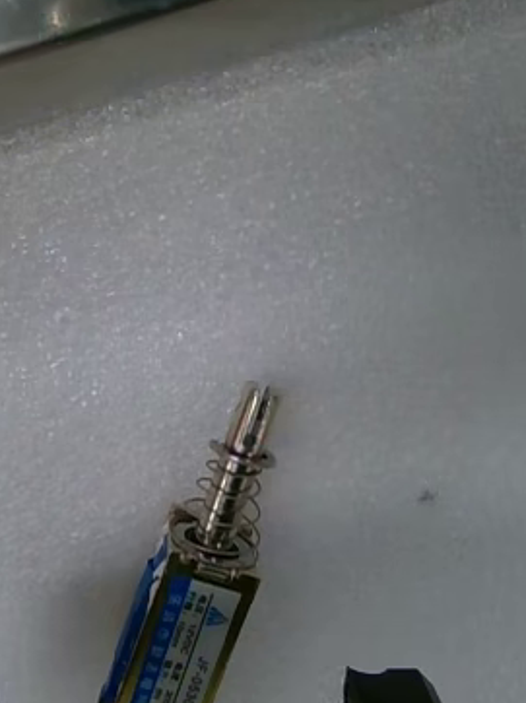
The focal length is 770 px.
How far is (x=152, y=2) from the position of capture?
74 mm

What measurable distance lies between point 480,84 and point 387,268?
28mm

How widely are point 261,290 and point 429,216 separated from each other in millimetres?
26

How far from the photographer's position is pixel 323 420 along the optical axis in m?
0.12

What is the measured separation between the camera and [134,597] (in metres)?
0.12

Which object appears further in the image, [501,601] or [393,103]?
[501,601]

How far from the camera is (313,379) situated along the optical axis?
117mm

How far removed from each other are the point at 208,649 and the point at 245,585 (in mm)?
11

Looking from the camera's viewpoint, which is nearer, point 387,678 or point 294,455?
point 387,678

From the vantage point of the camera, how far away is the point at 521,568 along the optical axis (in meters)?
0.13

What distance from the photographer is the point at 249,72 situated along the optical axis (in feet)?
0.34

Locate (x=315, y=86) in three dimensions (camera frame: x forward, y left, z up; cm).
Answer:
(10.6, -0.7, 3.7)

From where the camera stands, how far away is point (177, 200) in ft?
0.35

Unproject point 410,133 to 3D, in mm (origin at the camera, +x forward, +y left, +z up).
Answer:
(109, -20, 31)

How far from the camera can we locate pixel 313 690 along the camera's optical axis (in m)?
0.13

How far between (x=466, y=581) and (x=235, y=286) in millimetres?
62

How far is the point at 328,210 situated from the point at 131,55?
3.5 centimetres

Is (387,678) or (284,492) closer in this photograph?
(387,678)

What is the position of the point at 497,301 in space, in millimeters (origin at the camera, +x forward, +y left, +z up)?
(117, -34, 7)

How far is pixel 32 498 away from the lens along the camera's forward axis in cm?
11.6
